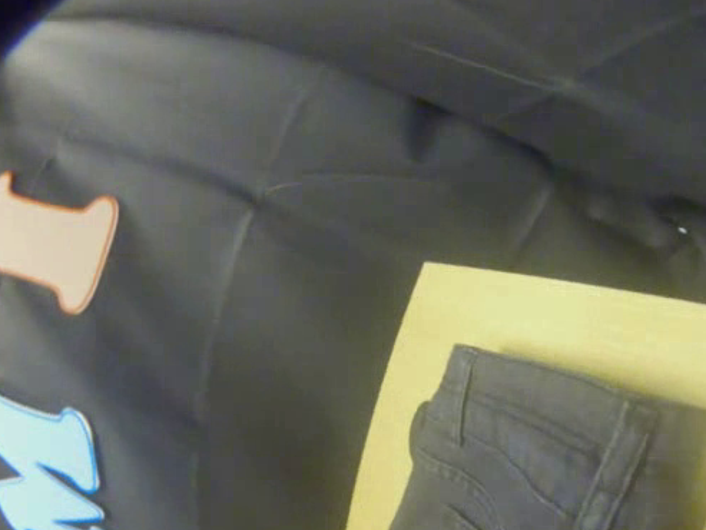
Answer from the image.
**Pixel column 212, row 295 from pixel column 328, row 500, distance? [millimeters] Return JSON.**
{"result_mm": 374}

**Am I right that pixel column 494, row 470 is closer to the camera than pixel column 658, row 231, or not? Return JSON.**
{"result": true}

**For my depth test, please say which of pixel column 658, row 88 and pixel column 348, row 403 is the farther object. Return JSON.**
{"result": "pixel column 348, row 403"}

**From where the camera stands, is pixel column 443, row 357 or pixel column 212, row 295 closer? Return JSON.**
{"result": "pixel column 443, row 357"}

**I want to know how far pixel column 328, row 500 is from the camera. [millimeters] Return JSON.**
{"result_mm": 620}

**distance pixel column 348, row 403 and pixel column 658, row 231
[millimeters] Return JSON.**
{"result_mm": 575}

